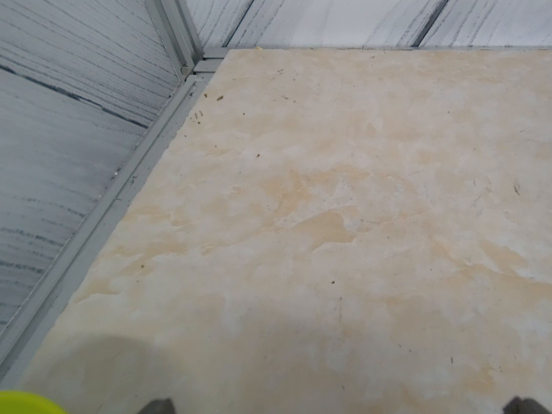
Judging by eye, pixel (x=488, y=161) is 9.1 inches from the camera.
Comparing how far pixel (x=365, y=379) and pixel (x=246, y=308) are from the camera, the nearer is pixel (x=365, y=379).
Of pixel (x=173, y=375) and pixel (x=499, y=128), the lower depth value goes to pixel (x=173, y=375).
Given pixel (x=91, y=78) and pixel (x=550, y=332), the farther one from the lens is pixel (x=91, y=78).
